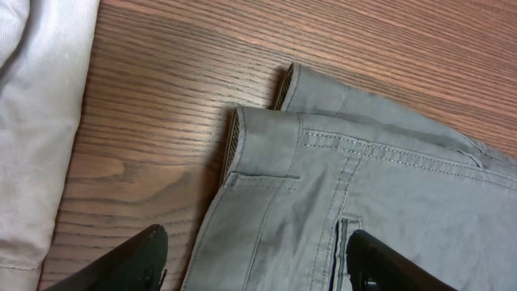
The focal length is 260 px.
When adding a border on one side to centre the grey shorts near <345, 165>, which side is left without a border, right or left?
Left.
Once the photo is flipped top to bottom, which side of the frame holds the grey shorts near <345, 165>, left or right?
Right.
